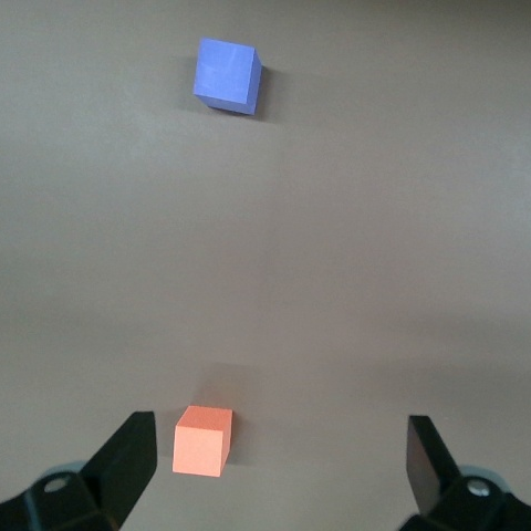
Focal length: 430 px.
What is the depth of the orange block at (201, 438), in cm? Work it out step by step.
Real size ≈ 8.4 cm
Endpoints: (198, 475), (205, 407)
Apparent size = sqrt((205 - 198)^2 + (475 - 407)^2) = 68 px
Depth = focal length * real size / apparent size = 430 * 8.4 / 68 = 53.1 cm
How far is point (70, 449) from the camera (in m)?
0.593
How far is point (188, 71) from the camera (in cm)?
51.9
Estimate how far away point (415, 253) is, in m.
0.552
